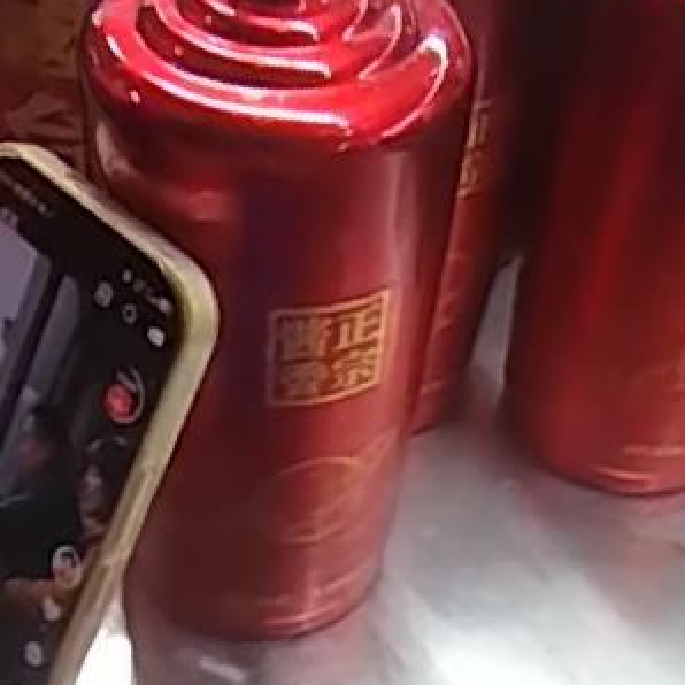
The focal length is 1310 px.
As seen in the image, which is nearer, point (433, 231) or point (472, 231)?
point (433, 231)

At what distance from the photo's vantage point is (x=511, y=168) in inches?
15.03

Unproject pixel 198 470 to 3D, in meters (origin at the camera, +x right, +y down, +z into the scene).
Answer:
(-0.036, 0.032, 0.329)

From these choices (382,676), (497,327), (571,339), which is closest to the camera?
(382,676)

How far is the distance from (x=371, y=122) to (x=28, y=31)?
0.148 metres

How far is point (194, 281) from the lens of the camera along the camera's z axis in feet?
0.869

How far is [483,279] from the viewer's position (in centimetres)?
40.7

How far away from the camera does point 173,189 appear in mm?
278

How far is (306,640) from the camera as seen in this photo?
14.74 inches

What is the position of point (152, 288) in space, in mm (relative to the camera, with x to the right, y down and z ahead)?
(-38, -11, 265)

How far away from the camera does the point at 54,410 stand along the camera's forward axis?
0.286m

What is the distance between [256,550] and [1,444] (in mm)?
78

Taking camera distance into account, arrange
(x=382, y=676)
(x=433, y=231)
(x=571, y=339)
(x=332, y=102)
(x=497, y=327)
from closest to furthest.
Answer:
(x=332, y=102) < (x=433, y=231) < (x=382, y=676) < (x=571, y=339) < (x=497, y=327)

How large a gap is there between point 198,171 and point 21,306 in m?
0.053

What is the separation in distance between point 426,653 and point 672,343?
11.2 cm

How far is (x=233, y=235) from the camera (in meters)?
0.281

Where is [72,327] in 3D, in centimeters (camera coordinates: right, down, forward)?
(-5.9, -0.3, 28.2)

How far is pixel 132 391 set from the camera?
0.271m

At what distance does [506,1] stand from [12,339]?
0.494ft

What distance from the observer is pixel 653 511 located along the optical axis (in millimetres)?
415

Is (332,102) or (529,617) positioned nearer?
(332,102)

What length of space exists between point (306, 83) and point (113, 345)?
6.7 cm

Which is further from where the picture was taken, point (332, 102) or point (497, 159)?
point (497, 159)
